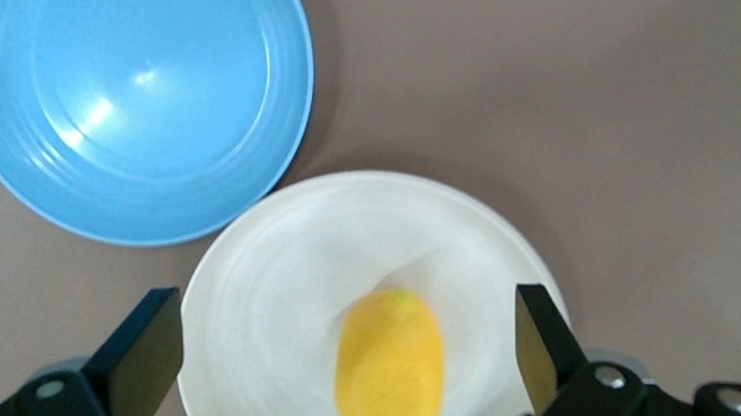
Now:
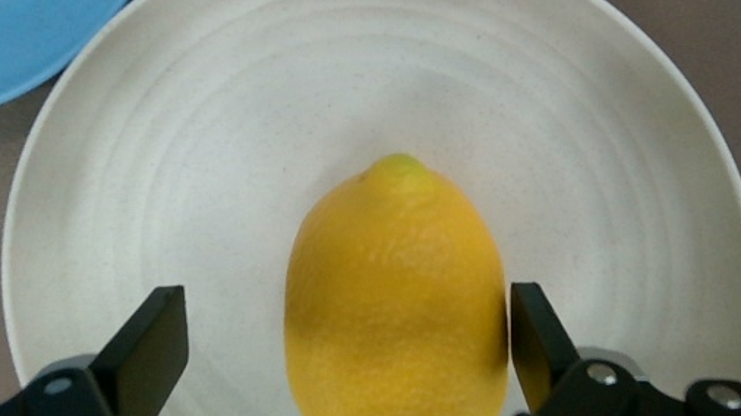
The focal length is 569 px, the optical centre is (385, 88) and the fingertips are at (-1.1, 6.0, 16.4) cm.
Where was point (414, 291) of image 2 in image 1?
[402, 360]
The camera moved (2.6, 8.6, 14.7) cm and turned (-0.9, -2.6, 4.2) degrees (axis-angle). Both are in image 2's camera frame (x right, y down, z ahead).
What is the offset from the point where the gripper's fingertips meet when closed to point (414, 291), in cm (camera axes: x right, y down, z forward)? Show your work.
In image 1: (402, 360)
Lens distortion: too large to triangulate
Depth by eye ≈ 13.4 cm
Right of the camera = (x - centre x) · depth / focal length = (414 - 385) · 13.4 / 569 = 0.7 cm
Down from the camera = (y - centre y) · depth / focal length = (291 - 88) · 13.4 / 569 = 4.8 cm
From the fingertips = (right, down, depth) - fingertips = (0.7, 4.8, 13.4) - (-1.1, 6.0, 16.4) = (1.8, -1.2, -3.0) cm
Would closing now pinch that exact spot? maybe
